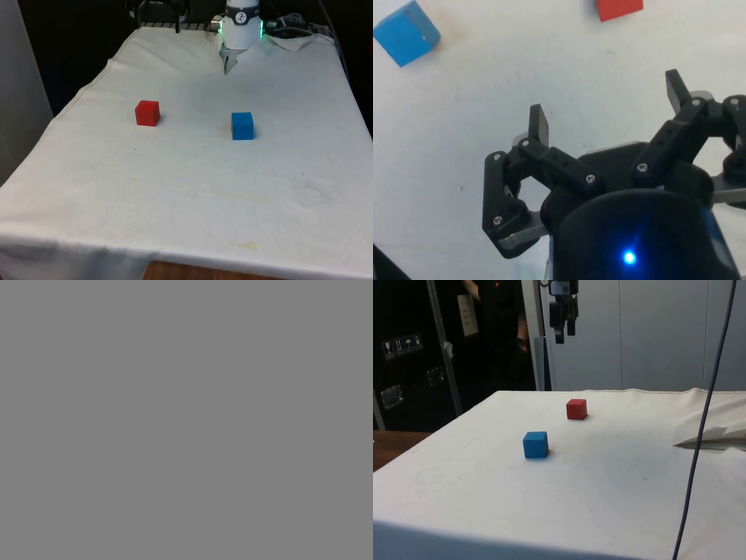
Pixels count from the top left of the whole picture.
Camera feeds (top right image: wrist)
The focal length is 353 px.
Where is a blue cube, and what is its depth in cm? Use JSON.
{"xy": [407, 32], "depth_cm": 40.5}
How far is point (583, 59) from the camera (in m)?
0.489
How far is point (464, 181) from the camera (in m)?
0.610
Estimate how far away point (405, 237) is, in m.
0.689
